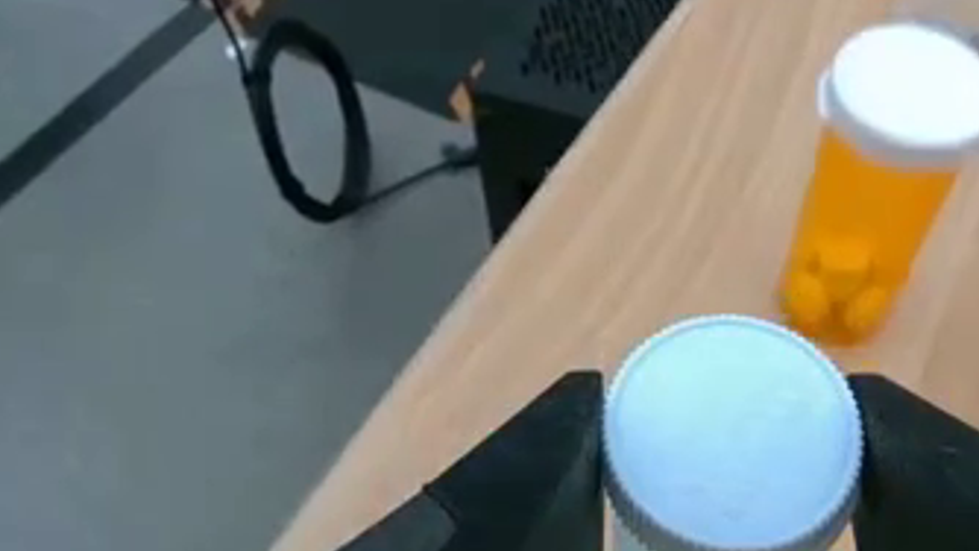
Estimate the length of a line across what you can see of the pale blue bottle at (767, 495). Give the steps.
Actual size ≈ 2.3 cm
Endpoints: (608, 495), (854, 495)
Size in the image = 854 - 608 = 246 px
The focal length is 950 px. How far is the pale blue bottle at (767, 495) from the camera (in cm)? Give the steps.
Distance from the camera = focal length × actual size / size in the image = 950 × 2.3 / 246 = 8.9 cm
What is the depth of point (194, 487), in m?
1.17
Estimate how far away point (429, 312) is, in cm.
133.0
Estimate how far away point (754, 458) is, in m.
0.09
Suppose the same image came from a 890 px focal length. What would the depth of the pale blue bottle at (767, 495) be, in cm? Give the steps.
Distance from the camera = focal length × actual size / size in the image = 890 × 2.3 / 246 = 8.3 cm
